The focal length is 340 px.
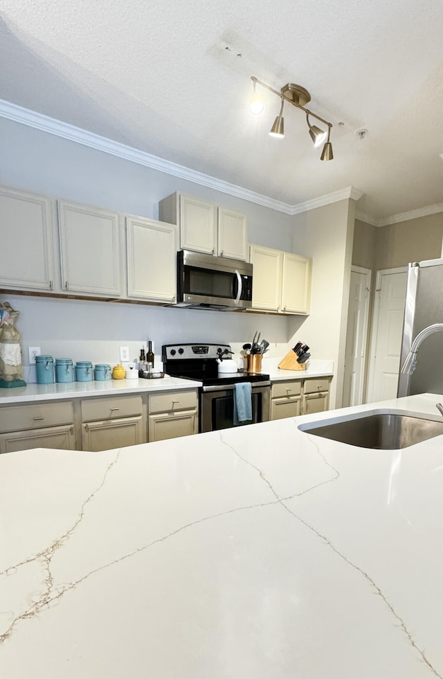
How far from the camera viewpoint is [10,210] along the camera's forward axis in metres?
2.02

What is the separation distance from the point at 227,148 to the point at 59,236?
1.42 m

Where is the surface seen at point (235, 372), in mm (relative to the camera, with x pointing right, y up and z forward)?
(129, -295, 3045)

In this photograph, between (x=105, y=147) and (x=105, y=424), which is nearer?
(x=105, y=424)

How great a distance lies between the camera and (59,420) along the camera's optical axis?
196 centimetres

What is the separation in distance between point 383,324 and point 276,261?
67.8 inches

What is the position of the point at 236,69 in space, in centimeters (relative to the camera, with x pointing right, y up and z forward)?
(8, 145, 180)

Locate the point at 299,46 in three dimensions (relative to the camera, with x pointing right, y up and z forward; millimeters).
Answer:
(383, 1445, 1655)

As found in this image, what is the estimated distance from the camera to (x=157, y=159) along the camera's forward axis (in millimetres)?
2805

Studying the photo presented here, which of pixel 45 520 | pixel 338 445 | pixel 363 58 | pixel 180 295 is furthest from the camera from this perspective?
pixel 180 295

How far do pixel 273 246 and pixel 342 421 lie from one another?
281cm

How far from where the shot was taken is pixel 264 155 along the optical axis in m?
2.68

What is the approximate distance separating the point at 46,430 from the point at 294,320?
111 inches

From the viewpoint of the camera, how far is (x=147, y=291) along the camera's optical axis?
101 inches

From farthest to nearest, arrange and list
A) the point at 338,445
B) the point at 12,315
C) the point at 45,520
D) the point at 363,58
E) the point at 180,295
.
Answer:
the point at 180,295 → the point at 12,315 → the point at 363,58 → the point at 338,445 → the point at 45,520

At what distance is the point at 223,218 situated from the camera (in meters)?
2.94

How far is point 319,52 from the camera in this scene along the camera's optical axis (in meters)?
1.69

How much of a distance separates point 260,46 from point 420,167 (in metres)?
1.90

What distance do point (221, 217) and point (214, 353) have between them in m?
1.24

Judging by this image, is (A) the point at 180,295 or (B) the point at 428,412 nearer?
(B) the point at 428,412

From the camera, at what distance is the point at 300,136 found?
239cm

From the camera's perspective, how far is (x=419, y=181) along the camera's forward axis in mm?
3117

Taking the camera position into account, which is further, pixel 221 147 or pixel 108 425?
pixel 221 147
